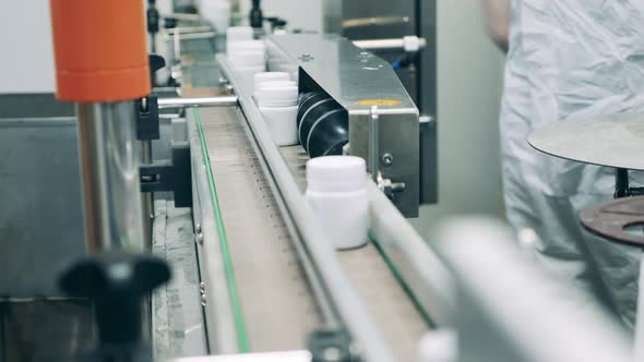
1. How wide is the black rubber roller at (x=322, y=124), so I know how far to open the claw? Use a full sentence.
The span of the black rubber roller at (x=322, y=124) from edge to edge is 0.06 meters.
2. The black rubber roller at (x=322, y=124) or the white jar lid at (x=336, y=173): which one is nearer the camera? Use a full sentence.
Between the black rubber roller at (x=322, y=124) and the white jar lid at (x=336, y=173), the lens is nearest to the white jar lid.
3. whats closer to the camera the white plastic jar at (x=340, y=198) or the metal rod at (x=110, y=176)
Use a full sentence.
Comparing the white plastic jar at (x=340, y=198) and the metal rod at (x=110, y=176), the smaller distance from the camera belongs to the metal rod.
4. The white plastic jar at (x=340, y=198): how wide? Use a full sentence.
The real-world width of the white plastic jar at (x=340, y=198) is close to 0.05 meters.
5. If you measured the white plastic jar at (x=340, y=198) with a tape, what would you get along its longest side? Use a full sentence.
At its longest, the white plastic jar at (x=340, y=198) measures roughly 0.09 meters.
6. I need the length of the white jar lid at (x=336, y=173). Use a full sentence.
The longest side of the white jar lid at (x=336, y=173) is approximately 0.06 meters.
